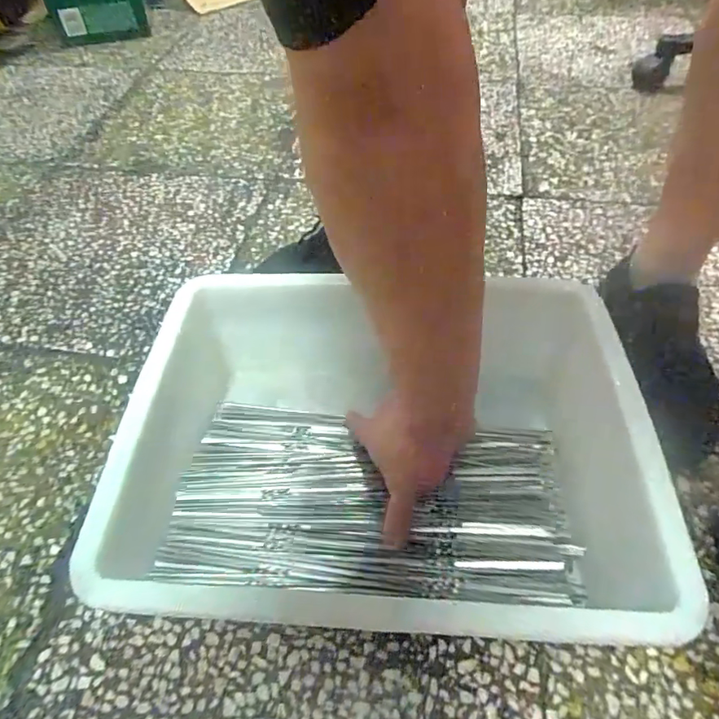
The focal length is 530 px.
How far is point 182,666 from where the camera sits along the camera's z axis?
42.9 centimetres

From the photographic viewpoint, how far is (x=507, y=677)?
0.425 meters

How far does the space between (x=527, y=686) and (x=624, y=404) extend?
0.233 m

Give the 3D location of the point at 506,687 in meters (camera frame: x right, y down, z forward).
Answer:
(0.113, 0.253, 0.420)

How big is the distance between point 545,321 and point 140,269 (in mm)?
538

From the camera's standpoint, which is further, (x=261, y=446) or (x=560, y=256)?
(x=560, y=256)

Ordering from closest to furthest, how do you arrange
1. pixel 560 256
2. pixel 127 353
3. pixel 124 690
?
pixel 124 690 < pixel 127 353 < pixel 560 256

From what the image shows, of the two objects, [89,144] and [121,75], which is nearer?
[89,144]

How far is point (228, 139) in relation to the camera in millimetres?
965

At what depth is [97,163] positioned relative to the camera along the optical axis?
3.026ft

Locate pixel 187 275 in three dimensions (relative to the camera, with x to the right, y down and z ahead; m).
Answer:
(-0.238, -0.116, 0.728)

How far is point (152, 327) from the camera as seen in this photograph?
0.669 m

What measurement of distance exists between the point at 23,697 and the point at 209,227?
0.602m

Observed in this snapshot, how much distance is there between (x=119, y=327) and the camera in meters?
0.668

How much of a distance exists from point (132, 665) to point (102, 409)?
267 millimetres

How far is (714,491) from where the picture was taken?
523 millimetres

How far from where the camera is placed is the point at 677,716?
0.409 metres

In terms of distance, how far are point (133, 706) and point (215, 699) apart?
65 mm

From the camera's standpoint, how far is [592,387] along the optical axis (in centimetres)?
50.5

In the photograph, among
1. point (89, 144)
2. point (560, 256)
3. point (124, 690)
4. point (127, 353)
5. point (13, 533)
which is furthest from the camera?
point (89, 144)

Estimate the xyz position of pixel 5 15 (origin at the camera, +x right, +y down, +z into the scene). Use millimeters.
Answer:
(-809, -785, 1178)

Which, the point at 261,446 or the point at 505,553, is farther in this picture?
the point at 261,446

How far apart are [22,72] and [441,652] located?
141.2 centimetres
